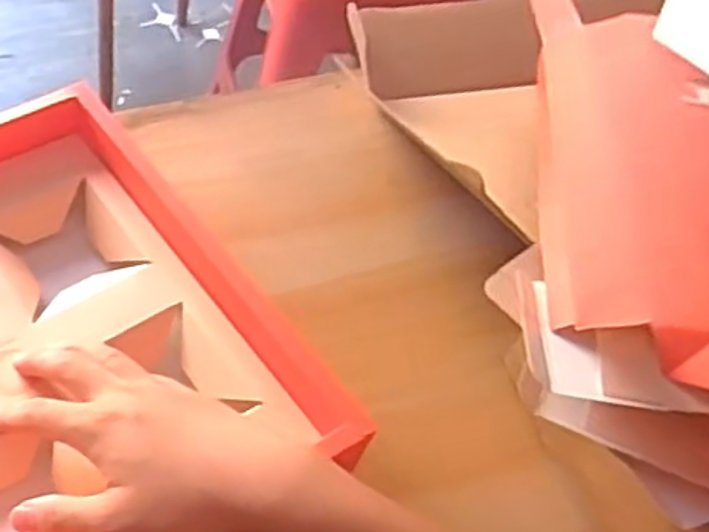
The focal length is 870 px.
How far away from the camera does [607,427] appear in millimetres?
456

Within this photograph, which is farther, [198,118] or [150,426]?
[198,118]

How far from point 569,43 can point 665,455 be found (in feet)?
1.28

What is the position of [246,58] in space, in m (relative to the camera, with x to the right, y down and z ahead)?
(-0.228, -0.418, 1.809)

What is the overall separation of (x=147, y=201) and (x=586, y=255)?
0.862ft

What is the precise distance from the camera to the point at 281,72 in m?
1.50

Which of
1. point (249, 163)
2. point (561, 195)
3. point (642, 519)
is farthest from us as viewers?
point (249, 163)

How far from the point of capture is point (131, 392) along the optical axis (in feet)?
1.44

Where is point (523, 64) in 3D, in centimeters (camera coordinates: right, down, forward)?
(12.7, -15.9, 77.8)

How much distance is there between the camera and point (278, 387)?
517 millimetres

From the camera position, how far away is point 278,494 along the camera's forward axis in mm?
404

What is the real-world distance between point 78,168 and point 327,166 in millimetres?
179

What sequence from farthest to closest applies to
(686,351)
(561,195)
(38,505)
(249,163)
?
1. (249,163)
2. (561,195)
3. (686,351)
4. (38,505)

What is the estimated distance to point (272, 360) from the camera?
1.703 feet

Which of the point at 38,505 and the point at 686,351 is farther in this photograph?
the point at 686,351

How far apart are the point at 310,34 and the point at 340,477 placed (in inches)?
44.46

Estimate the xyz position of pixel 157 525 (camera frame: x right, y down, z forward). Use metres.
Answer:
(-0.092, 0.123, 0.395)

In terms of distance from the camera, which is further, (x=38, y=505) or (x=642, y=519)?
(x=642, y=519)

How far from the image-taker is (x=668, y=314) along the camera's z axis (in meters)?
0.46

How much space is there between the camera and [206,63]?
2.11m

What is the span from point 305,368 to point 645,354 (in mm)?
169

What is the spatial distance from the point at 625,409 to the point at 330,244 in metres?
0.26

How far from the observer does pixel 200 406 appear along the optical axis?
0.44 m
